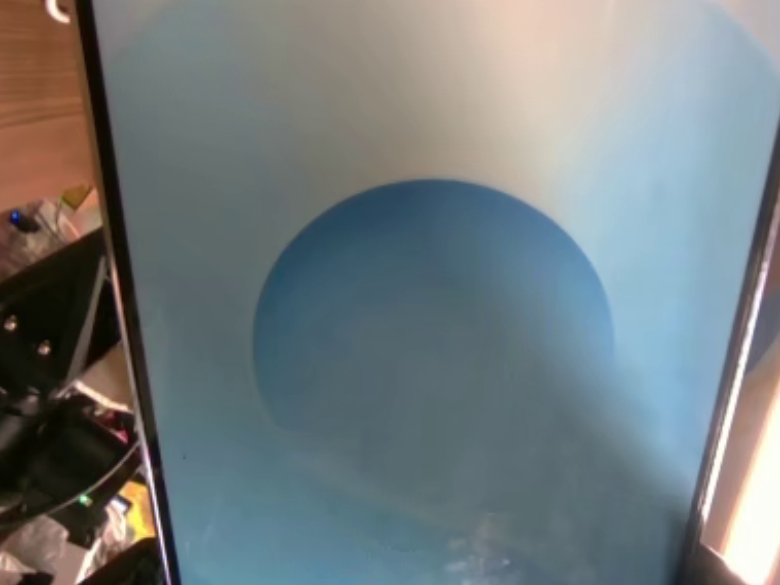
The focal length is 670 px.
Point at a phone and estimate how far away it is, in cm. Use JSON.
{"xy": [443, 159], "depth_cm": 6.8}
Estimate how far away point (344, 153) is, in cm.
6.7
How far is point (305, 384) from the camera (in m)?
0.08
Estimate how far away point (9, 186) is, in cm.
69.9
